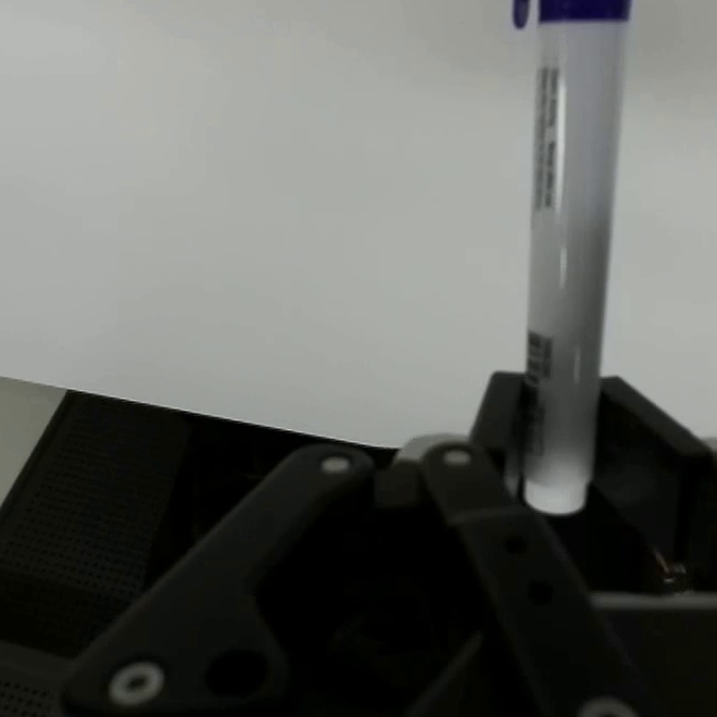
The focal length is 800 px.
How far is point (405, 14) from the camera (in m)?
0.326
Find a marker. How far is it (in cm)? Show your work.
Position in the image: (565, 297)
Edges: (531, 221), (610, 225)
Size in pixels = sqrt((610 - 531)^2 + (225 - 221)^2) = 79 px
Actual size: about 1.4 cm
Depth = focal length * actual size / size in pixels = 800 * 1.4 / 79 = 14.2 cm
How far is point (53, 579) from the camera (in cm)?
110.5
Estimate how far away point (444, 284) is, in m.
0.458
